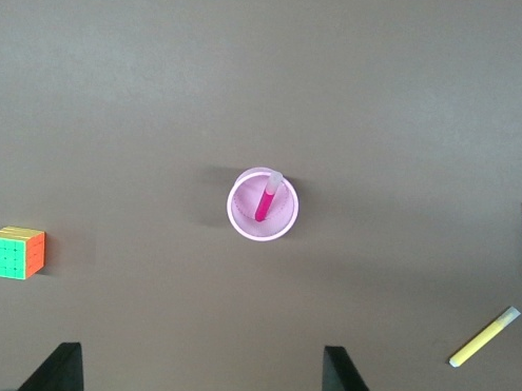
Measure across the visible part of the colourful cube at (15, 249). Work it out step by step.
Actual size ≈ 8.0 cm
Endpoints: (15, 227), (15, 278)
Size in pixels = 278 - 227 = 51 px
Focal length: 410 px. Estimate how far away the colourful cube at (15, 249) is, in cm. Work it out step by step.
Distance = focal length * actual size / size in pixels = 410 * 8.0 / 51 = 64.3 cm
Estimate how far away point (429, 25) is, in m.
0.550
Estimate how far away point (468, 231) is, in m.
0.606
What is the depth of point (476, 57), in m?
0.555
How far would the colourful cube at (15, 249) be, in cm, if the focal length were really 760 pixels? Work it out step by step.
Distance = focal length * actual size / size in pixels = 760 * 8.0 / 51 = 119.2 cm
